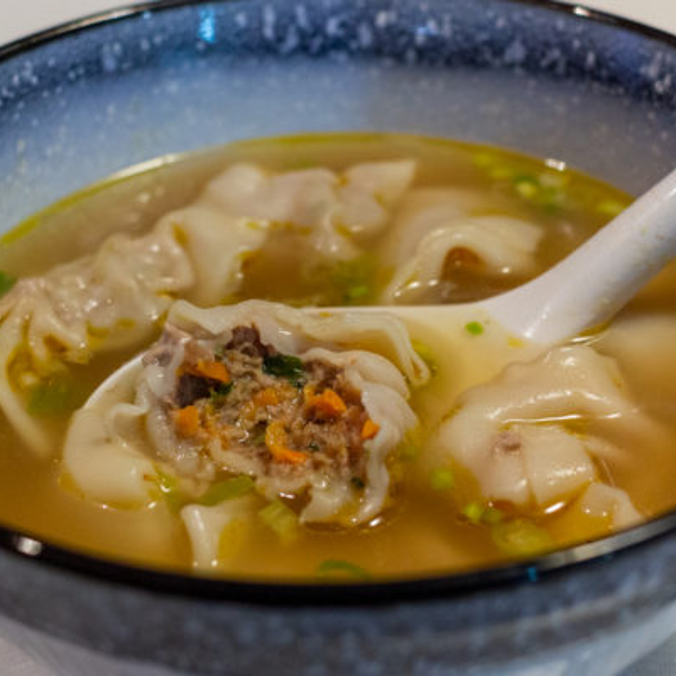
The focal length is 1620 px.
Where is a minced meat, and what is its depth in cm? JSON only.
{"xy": [272, 408], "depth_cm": 22.5}
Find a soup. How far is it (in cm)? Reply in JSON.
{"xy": [327, 384], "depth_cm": 22.8}
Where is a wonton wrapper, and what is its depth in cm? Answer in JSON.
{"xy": [171, 269], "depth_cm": 25.9}
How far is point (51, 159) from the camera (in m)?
0.271
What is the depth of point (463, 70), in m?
0.280
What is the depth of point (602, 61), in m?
0.262
